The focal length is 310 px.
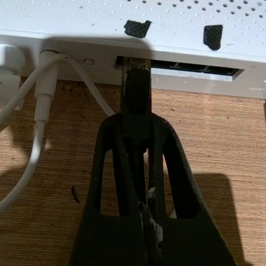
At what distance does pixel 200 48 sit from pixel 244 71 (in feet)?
0.079

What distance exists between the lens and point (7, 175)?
12.4 centimetres

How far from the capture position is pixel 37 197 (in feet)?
0.406

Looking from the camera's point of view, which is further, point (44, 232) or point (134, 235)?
point (44, 232)

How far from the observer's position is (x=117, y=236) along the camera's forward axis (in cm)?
7.7

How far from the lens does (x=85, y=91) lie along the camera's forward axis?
0.467 feet

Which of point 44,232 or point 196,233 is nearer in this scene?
point 196,233

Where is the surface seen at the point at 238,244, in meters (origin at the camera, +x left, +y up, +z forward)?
(-0.045, -0.048, 0.135)

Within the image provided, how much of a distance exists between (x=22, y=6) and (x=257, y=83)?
0.104 meters

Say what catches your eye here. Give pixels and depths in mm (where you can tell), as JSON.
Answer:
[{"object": "ethernet cable", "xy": [136, 87]}, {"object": "router", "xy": [154, 16], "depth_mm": 120}]

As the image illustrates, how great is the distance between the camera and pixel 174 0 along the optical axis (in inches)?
4.85

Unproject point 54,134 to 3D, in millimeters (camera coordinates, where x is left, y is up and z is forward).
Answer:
(35, 0, 133)

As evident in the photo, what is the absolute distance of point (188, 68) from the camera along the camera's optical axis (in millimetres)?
135

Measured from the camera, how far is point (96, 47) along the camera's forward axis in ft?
0.382

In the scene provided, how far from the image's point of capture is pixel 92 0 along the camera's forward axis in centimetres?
11.7

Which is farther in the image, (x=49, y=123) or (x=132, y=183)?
(x=49, y=123)

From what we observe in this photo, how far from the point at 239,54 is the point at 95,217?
0.279ft

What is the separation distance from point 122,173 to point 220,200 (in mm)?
63
